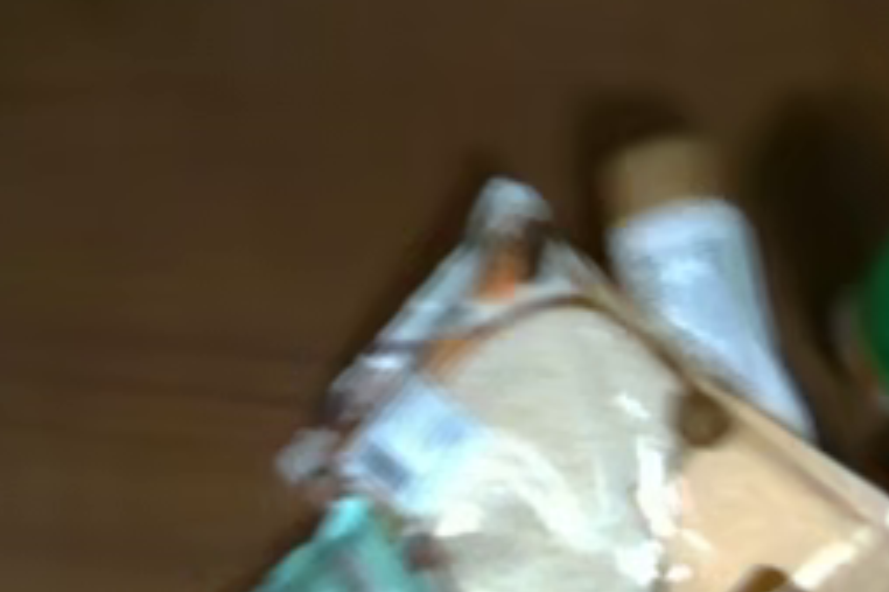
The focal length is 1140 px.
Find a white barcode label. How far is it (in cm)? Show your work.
Location: (421, 439)
Edge pixels: (377, 495), (449, 400)
Size in pixels = √((449 - 377)² + (495 - 400)²) = 119 px
Actual size ≈ 4.9 cm
Depth = focal length × actual size / size in pixels = 1140 × 4.9 / 119 = 46.9 cm
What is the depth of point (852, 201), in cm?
45.5
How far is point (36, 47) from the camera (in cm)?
52.8
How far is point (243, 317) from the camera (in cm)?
49.5
